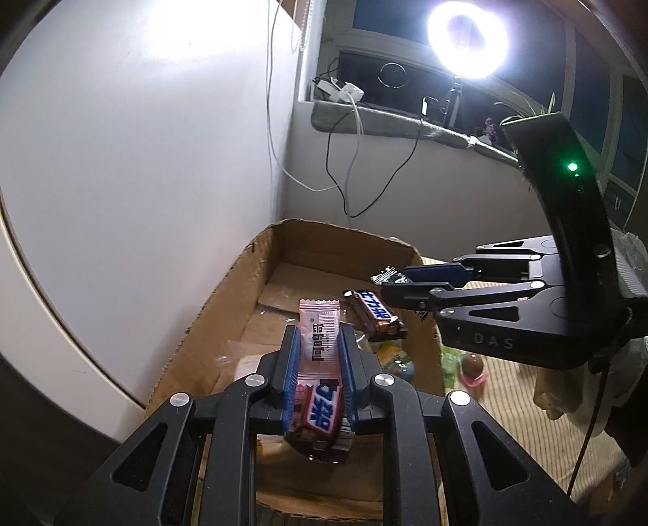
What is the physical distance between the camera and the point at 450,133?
50.9 cm

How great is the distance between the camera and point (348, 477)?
0.423 ft

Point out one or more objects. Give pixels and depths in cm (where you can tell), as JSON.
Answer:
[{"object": "pink packet", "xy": [319, 323], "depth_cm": 12.6}, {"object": "ring light", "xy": [465, 39]}, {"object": "brown chocolate bar", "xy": [319, 416], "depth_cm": 11.9}, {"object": "open cardboard box", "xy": [227, 291], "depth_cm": 19.5}]

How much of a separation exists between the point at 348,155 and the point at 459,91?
446mm

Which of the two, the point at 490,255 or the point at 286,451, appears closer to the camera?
the point at 286,451

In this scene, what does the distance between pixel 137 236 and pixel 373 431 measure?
0.186 metres

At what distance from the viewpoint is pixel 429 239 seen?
0.700 metres

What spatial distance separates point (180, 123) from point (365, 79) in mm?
1331

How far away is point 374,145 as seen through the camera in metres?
0.558

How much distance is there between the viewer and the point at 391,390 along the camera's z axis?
7.2 cm

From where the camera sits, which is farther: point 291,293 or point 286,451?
point 291,293

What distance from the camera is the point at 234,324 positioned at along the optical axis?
20.6 centimetres

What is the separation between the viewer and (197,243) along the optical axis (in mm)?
246

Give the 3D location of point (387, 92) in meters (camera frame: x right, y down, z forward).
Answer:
(0.374, -0.974, 1.088)

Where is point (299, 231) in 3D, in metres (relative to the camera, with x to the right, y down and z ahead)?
(-0.023, -0.044, 0.286)

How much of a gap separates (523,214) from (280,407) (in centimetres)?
88.5

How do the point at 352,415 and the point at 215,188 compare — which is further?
the point at 215,188

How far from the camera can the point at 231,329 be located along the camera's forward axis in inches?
7.95
